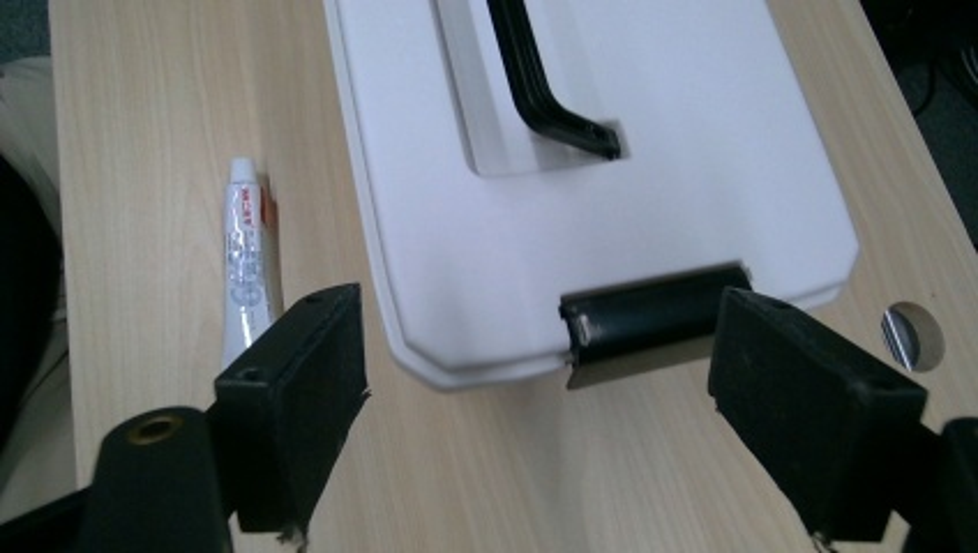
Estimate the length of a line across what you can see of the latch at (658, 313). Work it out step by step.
Real span ≈ 2.2 cm
Opposite edges: (650, 279), (666, 344)
Span in pixels = √((666 - 650)² + (344 - 279)²) = 67 px
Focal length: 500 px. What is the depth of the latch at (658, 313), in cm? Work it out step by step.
Depth = focal length · real span / span in pixels = 500 · 2.2 / 67 = 16.4 cm
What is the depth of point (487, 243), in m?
0.16
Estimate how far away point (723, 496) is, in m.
0.30
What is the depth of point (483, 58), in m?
0.18
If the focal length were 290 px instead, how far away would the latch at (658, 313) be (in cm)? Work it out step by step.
Depth = focal length · real span / span in pixels = 290 · 2.2 / 67 = 9.5 cm
